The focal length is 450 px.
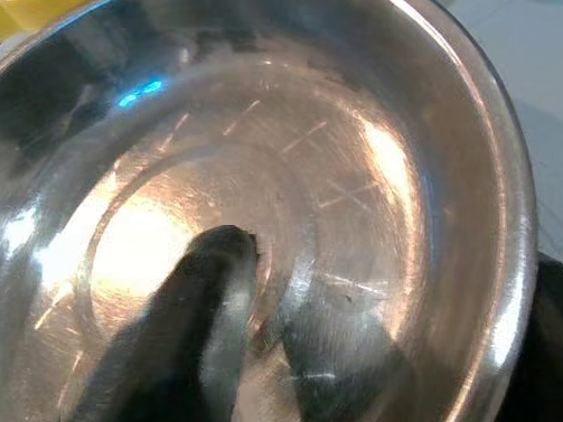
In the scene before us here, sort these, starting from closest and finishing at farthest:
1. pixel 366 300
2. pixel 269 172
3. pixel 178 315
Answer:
1. pixel 178 315
2. pixel 366 300
3. pixel 269 172

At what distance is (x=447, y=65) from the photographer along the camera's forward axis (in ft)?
0.308

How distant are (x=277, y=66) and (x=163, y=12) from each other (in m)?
0.042

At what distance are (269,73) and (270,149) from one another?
28mm

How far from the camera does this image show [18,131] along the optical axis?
6.56 inches

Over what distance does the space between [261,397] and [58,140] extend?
4.84 inches

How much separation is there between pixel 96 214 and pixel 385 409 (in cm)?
11.7

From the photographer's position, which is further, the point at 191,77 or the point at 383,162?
the point at 191,77

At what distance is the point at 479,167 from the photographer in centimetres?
8.4

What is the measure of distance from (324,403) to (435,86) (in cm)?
7.4

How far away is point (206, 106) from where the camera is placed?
6.19 inches

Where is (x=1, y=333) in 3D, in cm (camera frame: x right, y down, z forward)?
(-8.9, 3.9, 14.8)

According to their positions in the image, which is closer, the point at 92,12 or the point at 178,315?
the point at 178,315

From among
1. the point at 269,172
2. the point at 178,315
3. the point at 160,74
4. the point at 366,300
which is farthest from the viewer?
the point at 160,74

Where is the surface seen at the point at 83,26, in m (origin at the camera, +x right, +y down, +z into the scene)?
(-0.068, -0.063, 0.160)

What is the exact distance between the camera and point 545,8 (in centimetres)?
12.8

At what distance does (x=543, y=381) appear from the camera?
0.061 meters

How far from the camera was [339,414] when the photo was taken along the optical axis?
3.69 inches

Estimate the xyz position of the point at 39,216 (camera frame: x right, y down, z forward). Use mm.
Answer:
(-86, 2, 167)

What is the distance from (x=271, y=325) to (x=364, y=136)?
0.188 ft

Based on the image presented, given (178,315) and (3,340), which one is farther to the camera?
(3,340)

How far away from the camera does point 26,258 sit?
0.528 feet

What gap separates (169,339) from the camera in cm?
6.3
